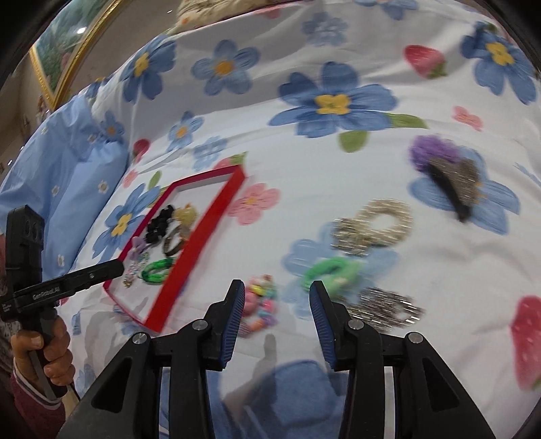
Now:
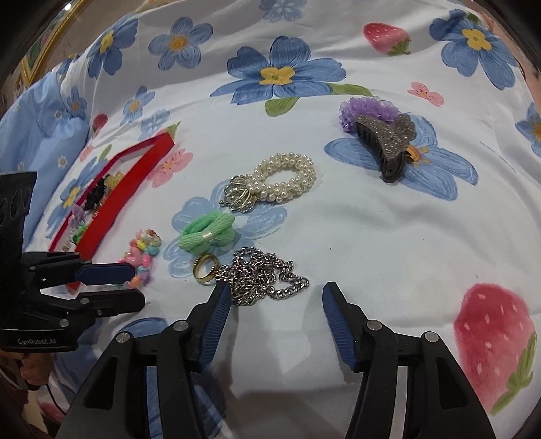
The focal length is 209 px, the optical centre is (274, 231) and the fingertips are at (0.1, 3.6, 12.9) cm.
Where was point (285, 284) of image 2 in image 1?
[407, 315]
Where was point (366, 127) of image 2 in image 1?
[440, 171]
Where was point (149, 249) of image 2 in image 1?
[269, 294]
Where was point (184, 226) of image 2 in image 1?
[303, 269]
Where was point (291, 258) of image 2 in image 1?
[408, 294]
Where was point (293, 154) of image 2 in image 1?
[390, 199]
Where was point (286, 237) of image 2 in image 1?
[401, 277]
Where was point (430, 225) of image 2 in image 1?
[492, 256]
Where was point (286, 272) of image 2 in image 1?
[407, 306]
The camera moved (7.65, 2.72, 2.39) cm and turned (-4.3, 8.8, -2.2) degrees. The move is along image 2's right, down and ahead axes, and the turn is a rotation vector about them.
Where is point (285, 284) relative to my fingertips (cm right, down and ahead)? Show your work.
Match in image 1: (407, 315)
Lens distortion: too large to triangulate
Depth ≈ 13.0 cm
Right of the camera = (x - centre x) × depth / focal length = (285 - 274) × 13.0 / 209 = 0.7 cm
Down from the camera = (y - centre y) × depth / focal length = (284 - 231) × 13.0 / 209 = 3.3 cm
Offset = (right, down, depth) - fingertips = (0.7, 3.3, 13.0) - (0.1, 3.6, 12.9) = (0.6, -0.3, 0.1) cm
Would closing now pinch that exact spot? yes
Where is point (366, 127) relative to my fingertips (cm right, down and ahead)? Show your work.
Match in image 1: (440, 171)
Lens distortion: large, but it has little effect on this depth
Corrected for the turn = (440, 171) rotated by (4.3, -8.8, 2.2) degrees = (398, 166)
Disparity in y = 166 - 127 = 39 px
Pixels from centre = 166 - 231 = -65 px
Depth = (focal length × move down - pixels from centre × move ahead) / disparity = (209 × 2.72 - (-65) × 2.39) / 39 = (568.48 - (-155.35)) / 39 = 723.83 / 39 = 18.6 cm
Right of the camera ≈ 9.8 cm
Down from the camera ≈ -11.1 cm
Offset = (right, down, depth) - fingertips = (9.8, -11.1, 18.6) - (0.1, 3.6, 12.9) = (9.7, -14.7, 5.7) cm
Would closing now pinch that exact spot? no
